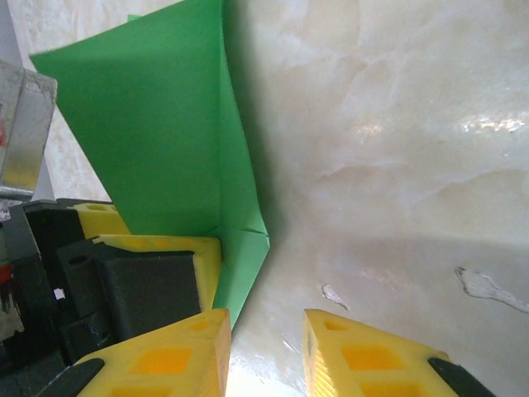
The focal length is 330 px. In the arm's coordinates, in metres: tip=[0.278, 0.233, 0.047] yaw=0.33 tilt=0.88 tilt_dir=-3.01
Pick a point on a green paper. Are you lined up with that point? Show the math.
Green paper: at (173, 65)
Going straight down, the gripper lands at: (345, 280)
Offset right in the image ≈ -0.078 m
Offset up in the image ≈ 0.077 m
Image right, in the arm's axes = (cos(yaw), sin(yaw)) = (cos(0.33), sin(0.33)) = (0.946, 0.324)
Image up, in the arm's axes = (-sin(yaw), cos(yaw)) = (-0.324, 0.946)
Move = offset right × image right + offset up × image up = -0.078 × (0.946, 0.324) + 0.077 × (-0.324, 0.946) = (-0.099, 0.048) m
New position = tip + move = (0.278, 0.233) + (-0.099, 0.048) = (0.179, 0.281) m
Distance to move = √((-0.099)² + 0.048²) = 0.110 m
Lined up (within 0.02 m)? 0.110 ≥ 0.02, so no
